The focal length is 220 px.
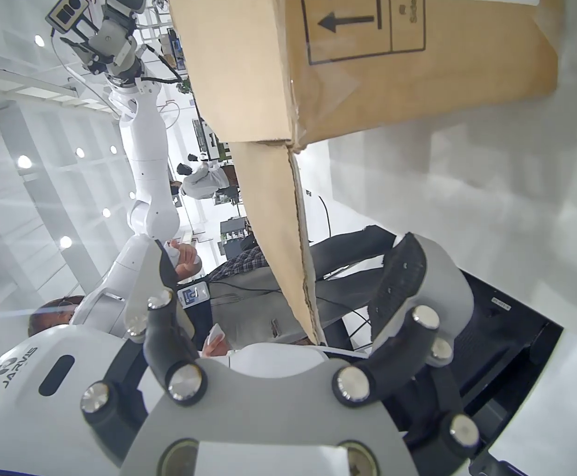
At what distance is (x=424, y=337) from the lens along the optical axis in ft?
0.22

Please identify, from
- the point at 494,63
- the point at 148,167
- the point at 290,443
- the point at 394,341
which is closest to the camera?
the point at 290,443

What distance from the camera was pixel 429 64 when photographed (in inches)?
3.19

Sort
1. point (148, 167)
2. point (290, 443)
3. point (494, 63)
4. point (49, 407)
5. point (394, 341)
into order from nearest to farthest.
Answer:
point (290, 443) < point (394, 341) < point (494, 63) < point (49, 407) < point (148, 167)

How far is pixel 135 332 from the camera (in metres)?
0.08

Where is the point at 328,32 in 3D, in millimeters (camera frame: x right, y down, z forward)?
(13, -67, 69)

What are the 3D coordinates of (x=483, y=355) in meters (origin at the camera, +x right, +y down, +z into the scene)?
(0.462, 0.281, 0.517)

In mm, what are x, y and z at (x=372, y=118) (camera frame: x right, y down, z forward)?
(33, -47, 87)

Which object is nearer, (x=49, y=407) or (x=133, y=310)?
(x=133, y=310)

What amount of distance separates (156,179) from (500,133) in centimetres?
61.8

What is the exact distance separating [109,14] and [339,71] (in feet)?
1.44

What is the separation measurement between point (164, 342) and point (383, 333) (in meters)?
0.07

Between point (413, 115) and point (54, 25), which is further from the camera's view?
point (54, 25)

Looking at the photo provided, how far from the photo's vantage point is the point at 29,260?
3.10 metres

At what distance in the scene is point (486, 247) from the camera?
185 mm

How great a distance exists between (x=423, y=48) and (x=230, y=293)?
79.8 centimetres

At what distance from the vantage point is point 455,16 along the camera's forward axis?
7.5 centimetres

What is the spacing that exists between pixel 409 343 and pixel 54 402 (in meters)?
0.46

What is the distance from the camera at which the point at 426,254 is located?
8.2 centimetres

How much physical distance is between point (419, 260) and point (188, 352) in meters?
0.09

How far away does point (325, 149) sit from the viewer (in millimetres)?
410

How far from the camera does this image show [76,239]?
390.5 centimetres
